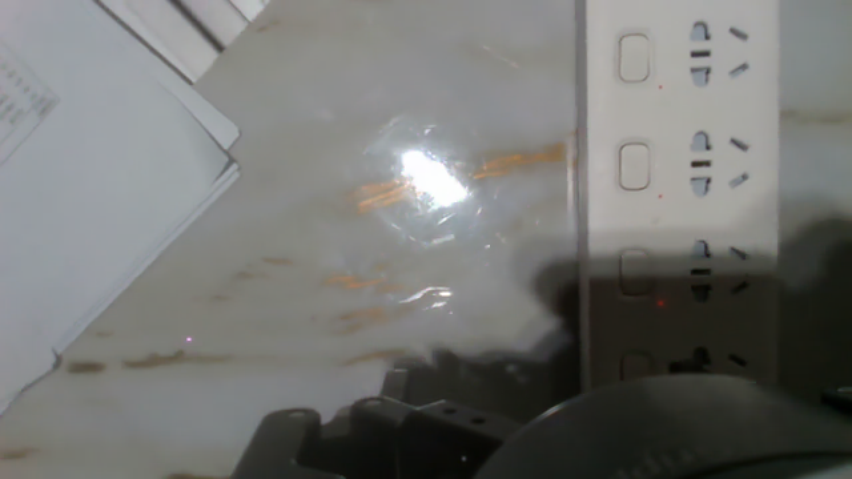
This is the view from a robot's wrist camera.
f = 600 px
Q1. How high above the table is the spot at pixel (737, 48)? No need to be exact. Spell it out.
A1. three centimetres

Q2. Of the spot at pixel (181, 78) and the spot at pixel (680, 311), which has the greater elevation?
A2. the spot at pixel (680, 311)

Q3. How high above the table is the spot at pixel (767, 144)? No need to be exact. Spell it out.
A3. three centimetres

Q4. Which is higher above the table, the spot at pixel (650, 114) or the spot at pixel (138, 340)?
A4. the spot at pixel (650, 114)

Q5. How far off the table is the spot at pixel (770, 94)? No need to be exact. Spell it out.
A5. three centimetres

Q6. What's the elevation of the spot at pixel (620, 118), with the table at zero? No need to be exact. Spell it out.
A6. three centimetres

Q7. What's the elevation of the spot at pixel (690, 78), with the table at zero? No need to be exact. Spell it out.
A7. three centimetres

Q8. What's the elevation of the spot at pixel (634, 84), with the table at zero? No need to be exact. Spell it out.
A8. three centimetres

